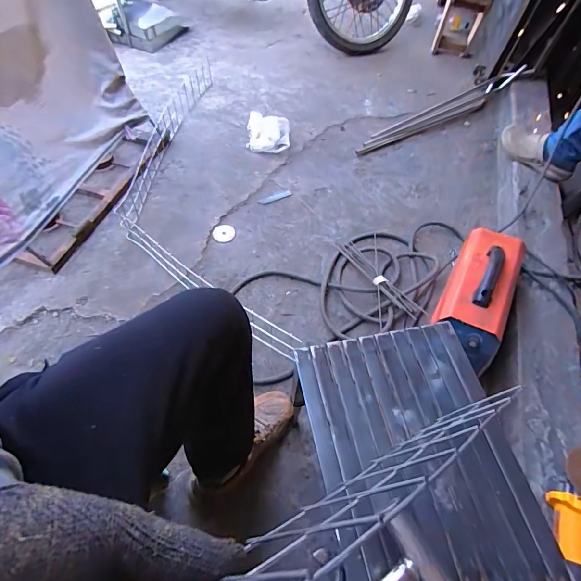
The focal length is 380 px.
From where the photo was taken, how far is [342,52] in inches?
72.25

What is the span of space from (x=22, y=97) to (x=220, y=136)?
2.068ft

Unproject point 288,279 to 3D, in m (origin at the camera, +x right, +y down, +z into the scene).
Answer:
(-0.005, -0.033, 1.100)

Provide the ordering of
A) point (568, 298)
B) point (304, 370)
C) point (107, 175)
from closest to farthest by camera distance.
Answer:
point (304, 370)
point (568, 298)
point (107, 175)

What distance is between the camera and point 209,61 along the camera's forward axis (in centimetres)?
172.3

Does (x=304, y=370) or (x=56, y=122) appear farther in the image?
(x=56, y=122)

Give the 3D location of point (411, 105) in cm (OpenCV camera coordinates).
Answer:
(52.5, -79.9, 162.9)

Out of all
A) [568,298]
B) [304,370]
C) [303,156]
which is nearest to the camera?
[304,370]

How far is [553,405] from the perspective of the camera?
84.2 centimetres

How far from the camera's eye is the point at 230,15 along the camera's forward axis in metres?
2.08

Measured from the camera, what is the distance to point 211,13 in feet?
6.12

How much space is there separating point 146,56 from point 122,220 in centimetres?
119.3

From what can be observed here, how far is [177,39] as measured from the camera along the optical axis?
184.8 centimetres

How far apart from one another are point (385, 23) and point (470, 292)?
5.339 ft

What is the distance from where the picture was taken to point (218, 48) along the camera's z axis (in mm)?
1793

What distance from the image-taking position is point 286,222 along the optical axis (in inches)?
48.65

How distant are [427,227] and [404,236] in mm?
95

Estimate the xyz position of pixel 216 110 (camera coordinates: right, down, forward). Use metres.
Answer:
(-0.309, -0.750, 1.569)

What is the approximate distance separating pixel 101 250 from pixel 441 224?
1077 millimetres

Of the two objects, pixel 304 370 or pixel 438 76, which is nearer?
pixel 304 370

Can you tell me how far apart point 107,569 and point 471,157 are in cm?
165.1

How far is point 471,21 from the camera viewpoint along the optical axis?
6.416 ft

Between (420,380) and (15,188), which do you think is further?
(15,188)
